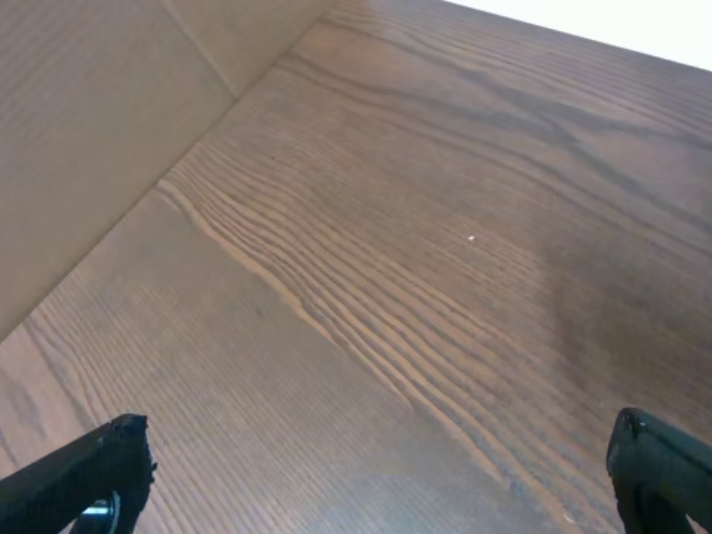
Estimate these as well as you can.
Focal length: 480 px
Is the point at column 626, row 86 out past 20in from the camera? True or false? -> false
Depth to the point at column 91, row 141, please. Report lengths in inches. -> 18.7
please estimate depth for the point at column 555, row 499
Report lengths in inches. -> 10.9
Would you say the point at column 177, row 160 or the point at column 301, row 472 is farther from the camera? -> point at column 177, row 160
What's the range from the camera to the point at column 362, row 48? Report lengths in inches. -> 20.6
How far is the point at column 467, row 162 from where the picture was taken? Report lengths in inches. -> 16.1
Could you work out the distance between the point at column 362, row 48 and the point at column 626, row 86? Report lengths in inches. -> 10.6
